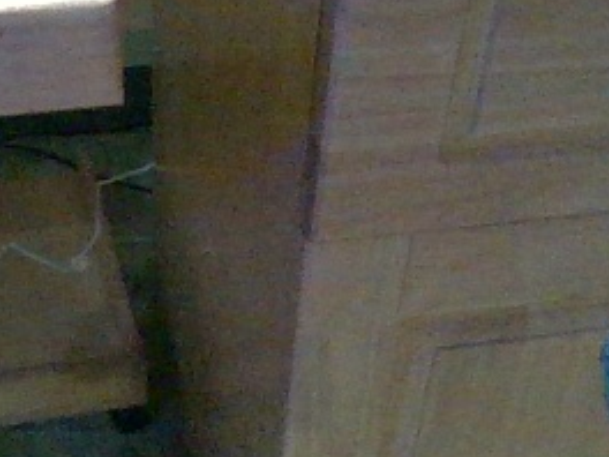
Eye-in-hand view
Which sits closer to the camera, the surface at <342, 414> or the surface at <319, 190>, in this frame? The surface at <319, 190>
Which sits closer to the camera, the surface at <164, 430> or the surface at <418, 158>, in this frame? The surface at <418, 158>
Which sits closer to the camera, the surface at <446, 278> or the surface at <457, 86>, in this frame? The surface at <457, 86>
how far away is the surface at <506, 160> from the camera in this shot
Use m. 0.481 meters
